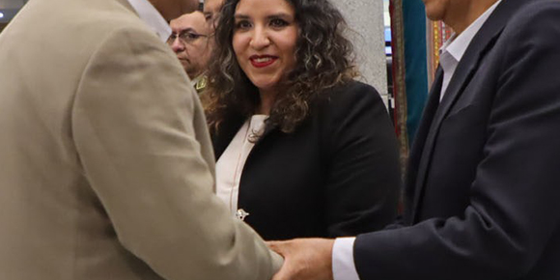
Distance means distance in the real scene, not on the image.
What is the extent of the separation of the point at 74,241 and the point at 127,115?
0.55 ft

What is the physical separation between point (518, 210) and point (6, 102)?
2.05 ft

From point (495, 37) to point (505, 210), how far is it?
10.0 inches

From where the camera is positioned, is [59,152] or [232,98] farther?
[232,98]

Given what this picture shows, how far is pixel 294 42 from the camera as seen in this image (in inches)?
86.5

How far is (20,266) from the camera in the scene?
1308 mm

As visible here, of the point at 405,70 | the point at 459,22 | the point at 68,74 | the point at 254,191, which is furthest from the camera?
the point at 405,70

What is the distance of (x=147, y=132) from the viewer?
1254 millimetres

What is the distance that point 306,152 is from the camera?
2.04 m

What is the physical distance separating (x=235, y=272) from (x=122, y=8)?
358 mm

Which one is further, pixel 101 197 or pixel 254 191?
pixel 254 191

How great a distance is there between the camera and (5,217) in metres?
1.31

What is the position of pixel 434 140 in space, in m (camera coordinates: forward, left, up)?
(1.50, -0.21, 0.00)

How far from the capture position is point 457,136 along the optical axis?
144cm

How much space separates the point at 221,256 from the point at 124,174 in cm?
16

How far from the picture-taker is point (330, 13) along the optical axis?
2227mm

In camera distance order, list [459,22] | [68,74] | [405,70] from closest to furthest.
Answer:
[68,74] → [459,22] → [405,70]

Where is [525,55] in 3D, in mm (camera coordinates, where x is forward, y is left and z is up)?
(1377, -310, 107)

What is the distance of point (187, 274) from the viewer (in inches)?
51.0

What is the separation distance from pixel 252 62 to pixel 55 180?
3.13 ft

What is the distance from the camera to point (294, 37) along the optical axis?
220 centimetres

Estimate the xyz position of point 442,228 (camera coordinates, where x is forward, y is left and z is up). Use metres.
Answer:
(1.38, -0.20, -0.11)
